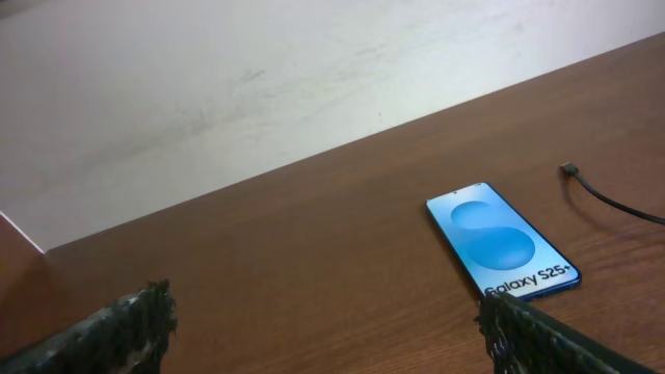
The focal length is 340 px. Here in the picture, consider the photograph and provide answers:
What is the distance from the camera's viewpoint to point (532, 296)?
0.26 metres

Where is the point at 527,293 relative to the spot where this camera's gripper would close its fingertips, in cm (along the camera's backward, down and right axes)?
(-16.4, 4.8, 15.2)

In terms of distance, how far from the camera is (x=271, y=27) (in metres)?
0.53

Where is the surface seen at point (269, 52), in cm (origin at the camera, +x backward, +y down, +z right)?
(-54.2, -21.9, -10.2)

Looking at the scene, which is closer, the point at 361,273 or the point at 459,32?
the point at 361,273

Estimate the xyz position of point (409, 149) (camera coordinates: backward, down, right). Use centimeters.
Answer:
(-53.6, -6.2, 12.2)

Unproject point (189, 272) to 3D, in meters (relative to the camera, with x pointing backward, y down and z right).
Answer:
(-0.445, 0.112, -0.190)

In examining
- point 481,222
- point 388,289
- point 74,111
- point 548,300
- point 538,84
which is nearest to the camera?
point 548,300

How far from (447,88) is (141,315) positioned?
618 millimetres

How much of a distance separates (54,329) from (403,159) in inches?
20.75

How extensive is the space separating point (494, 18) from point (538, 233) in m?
0.42

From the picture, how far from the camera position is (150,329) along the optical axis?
0.09 meters

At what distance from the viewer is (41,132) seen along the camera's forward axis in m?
0.55

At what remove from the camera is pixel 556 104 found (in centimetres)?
50.5

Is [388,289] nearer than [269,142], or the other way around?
[388,289]

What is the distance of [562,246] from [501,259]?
0.181ft

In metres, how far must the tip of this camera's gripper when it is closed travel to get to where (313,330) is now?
0.23

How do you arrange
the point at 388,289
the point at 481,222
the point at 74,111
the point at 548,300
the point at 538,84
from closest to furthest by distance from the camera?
the point at 548,300
the point at 388,289
the point at 481,222
the point at 74,111
the point at 538,84

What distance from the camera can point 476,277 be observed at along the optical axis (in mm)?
287

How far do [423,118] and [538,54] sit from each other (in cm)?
23.3

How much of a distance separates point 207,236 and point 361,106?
0.34 m

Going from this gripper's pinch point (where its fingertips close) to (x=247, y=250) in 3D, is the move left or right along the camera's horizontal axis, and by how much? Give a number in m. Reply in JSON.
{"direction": "left", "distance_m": 0.111}

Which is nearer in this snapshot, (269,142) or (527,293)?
(527,293)

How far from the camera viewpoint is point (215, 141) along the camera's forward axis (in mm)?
599

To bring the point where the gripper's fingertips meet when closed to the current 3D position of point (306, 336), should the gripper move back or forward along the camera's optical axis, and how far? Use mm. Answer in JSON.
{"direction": "forward", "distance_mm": 207}

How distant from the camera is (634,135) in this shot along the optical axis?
38.7 centimetres

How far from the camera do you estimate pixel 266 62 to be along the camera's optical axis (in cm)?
54.8
